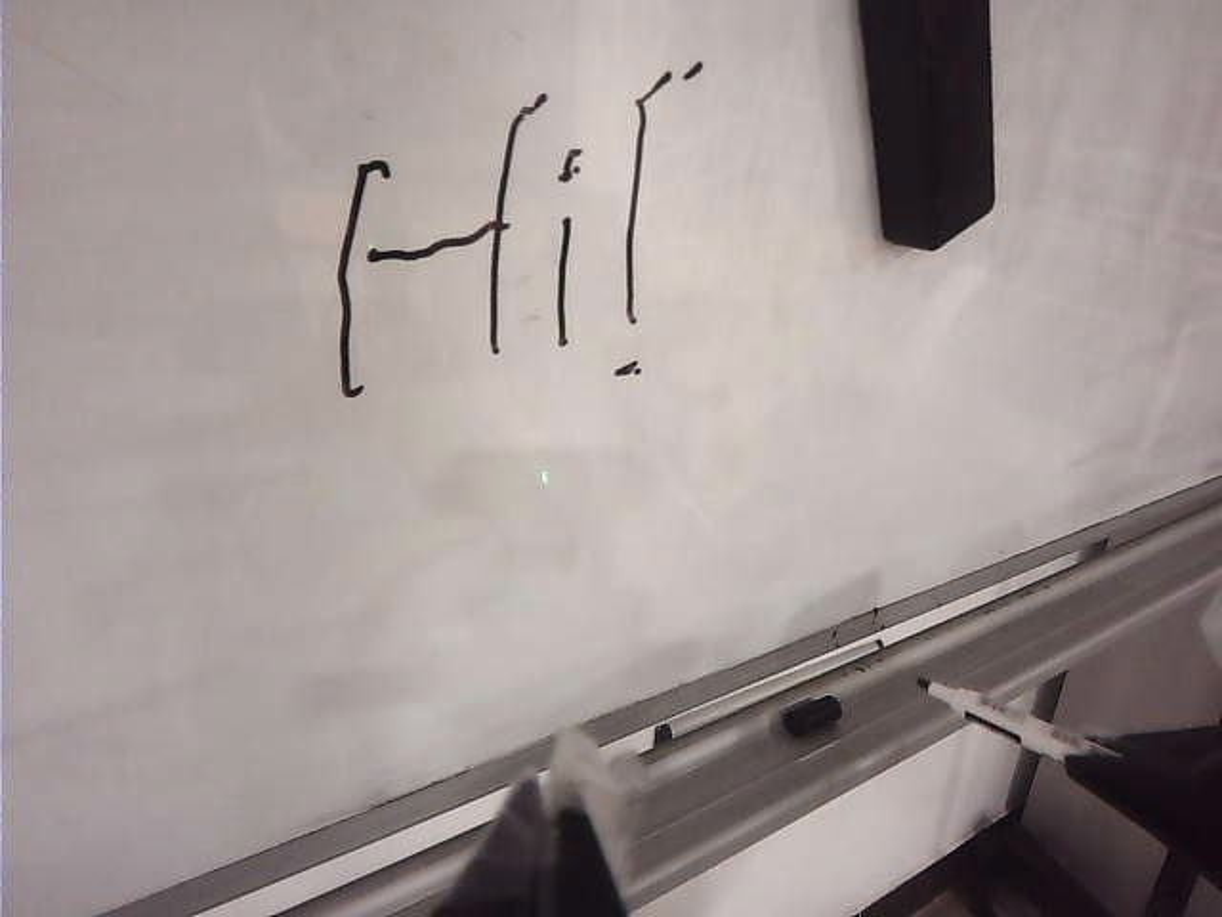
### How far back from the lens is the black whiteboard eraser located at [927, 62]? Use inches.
13.9

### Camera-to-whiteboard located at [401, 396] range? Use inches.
11.9

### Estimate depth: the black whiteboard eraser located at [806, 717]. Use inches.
19.8

